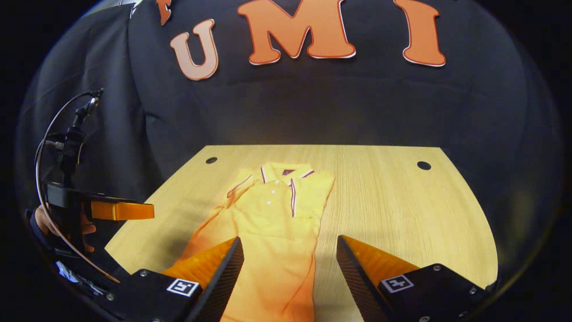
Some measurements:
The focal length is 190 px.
> From the camera's viewpoint, is pixel (x=225, y=112) closer in than pixel (x=286, y=193)?
[A] No
[B] Yes
A
> What depth would a depth sensor at the camera report for pixel (x=367, y=122)?
[A] 61.7 centimeters
[B] 43.4 centimeters
[C] 30.6 centimeters
[D] 21.5 centimeters
A
> the depth at pixel (x=378, y=241)?
[A] 31.2 centimeters
[B] 11.2 centimeters
[C] 15.8 centimeters
[D] 22.2 centimeters
A
> For this image, determine the depth of pixel (x=190, y=70).
[A] 61.5 centimeters
[B] 139.9 centimeters
[C] 92.8 centimeters
A
> What's the spatial distance between pixel (x=225, y=112) and pixel (x=423, y=77)?
[A] 19.4 centimeters
[B] 9.7 centimeters
[C] 77.8 centimeters
[D] 38.8 centimeters
C
> Calculate the distance from pixel (x=378, y=241) to pixel (x=201, y=119).
[A] 86.3 centimeters
[B] 181.9 centimeters
A
